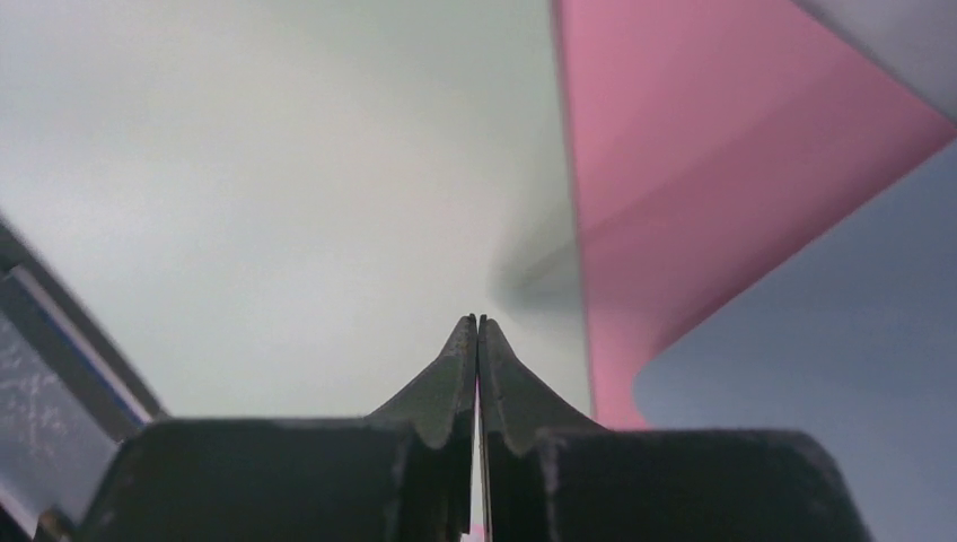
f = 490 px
Would lining up on the pink sheet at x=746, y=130 mean heading right? Answer yes or no. yes
What distance separates the pink sheet from the camera? ~4.5 inches
